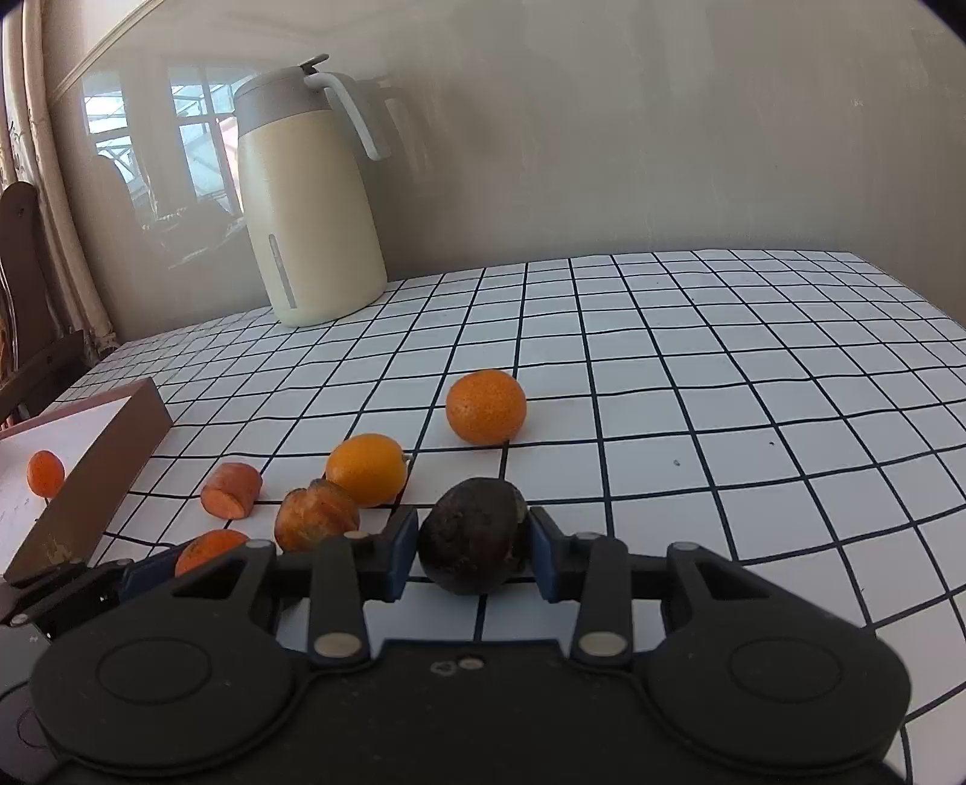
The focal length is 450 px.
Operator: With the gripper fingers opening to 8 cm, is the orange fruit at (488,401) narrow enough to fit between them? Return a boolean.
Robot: True
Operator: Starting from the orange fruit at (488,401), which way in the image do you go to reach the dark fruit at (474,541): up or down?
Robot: Down
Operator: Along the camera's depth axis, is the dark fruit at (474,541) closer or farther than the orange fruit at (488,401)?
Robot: Closer
